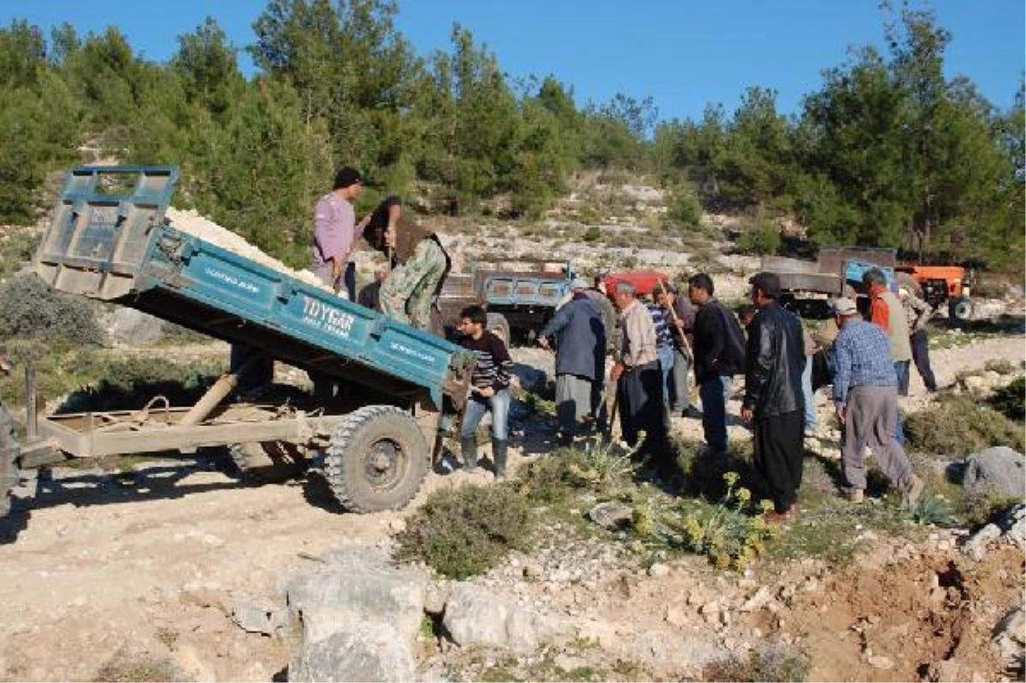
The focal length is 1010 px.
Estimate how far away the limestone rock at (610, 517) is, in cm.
741.0
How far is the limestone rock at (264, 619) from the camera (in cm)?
582.0
